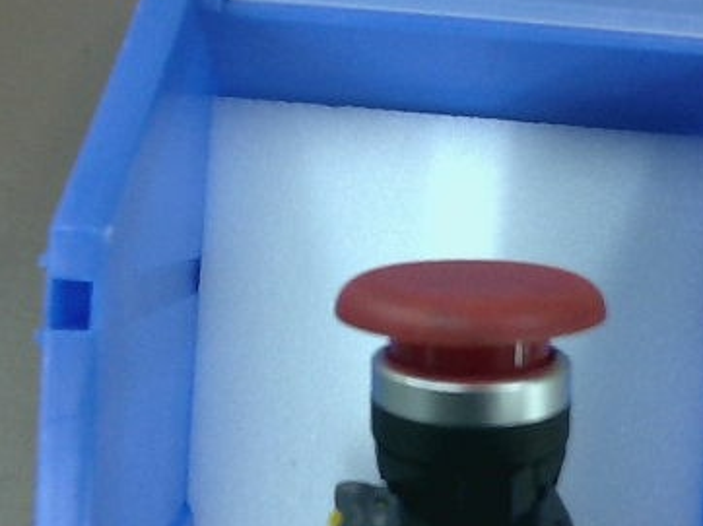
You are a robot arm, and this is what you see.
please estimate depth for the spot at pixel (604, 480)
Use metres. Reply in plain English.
The camera is separated from the spot at pixel (604, 480) by 0.301 m.
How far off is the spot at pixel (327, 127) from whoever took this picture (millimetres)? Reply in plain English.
The range from the camera to the spot at pixel (327, 127) is 298 mm.
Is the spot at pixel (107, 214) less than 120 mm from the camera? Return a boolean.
false
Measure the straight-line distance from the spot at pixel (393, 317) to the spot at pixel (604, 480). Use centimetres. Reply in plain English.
Between the spot at pixel (393, 317) and the spot at pixel (604, 480), the distance is 19.5 cm.
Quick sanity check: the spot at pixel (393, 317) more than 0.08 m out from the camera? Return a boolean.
true
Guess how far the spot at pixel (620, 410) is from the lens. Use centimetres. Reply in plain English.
From where the picture was taken, the spot at pixel (620, 410) is about 30.0 cm away.
